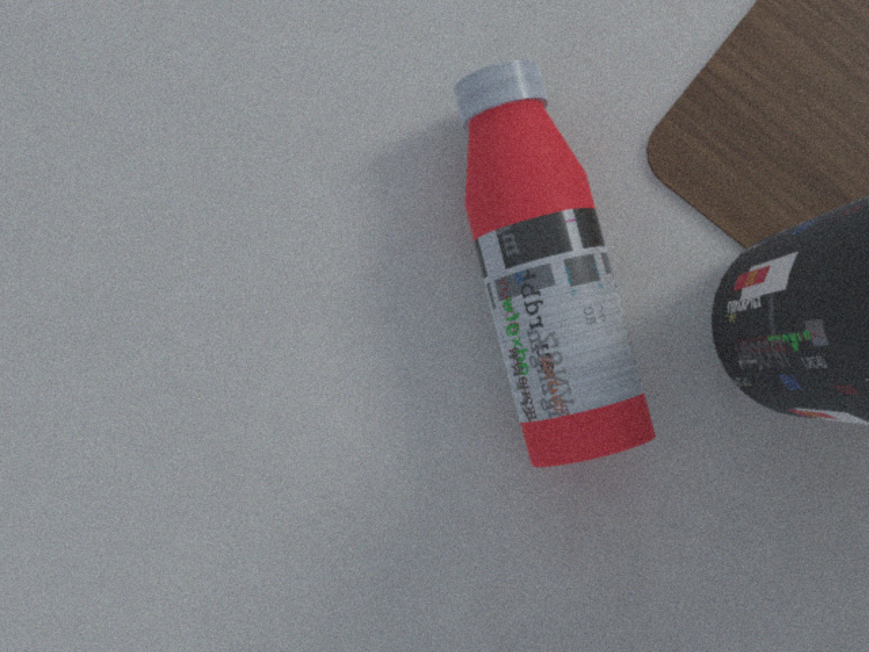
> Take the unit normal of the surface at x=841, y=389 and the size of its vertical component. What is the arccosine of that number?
90°
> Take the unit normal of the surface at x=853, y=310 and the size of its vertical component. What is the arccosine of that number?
90°
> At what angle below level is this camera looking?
87°
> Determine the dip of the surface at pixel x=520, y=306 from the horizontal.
39°
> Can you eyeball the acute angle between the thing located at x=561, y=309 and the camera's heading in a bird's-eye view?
15°
